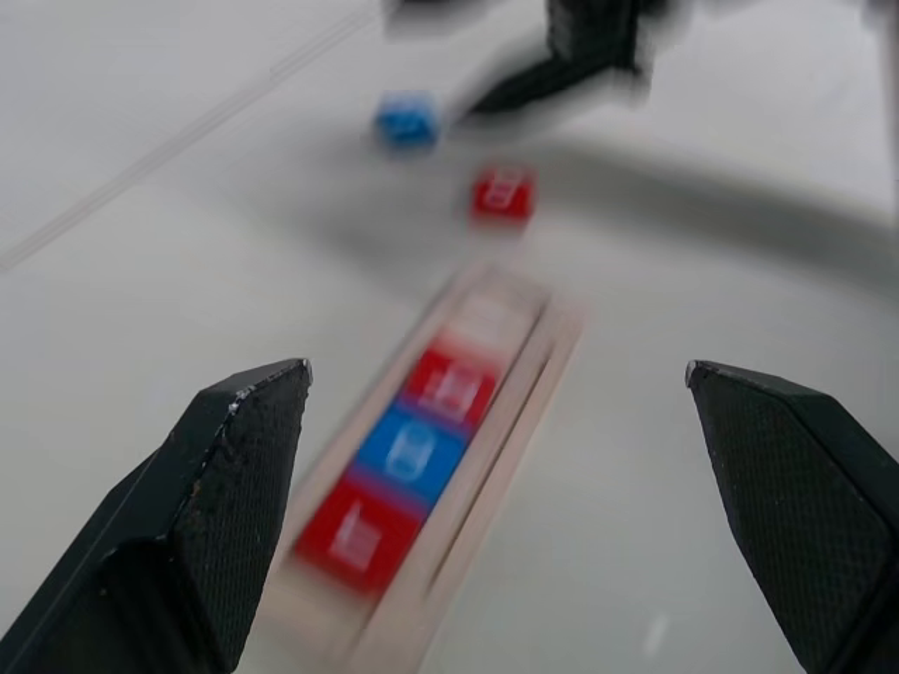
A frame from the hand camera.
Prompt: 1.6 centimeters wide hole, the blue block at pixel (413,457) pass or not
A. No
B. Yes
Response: A

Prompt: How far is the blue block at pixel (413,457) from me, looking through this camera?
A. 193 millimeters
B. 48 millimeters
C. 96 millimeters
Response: A

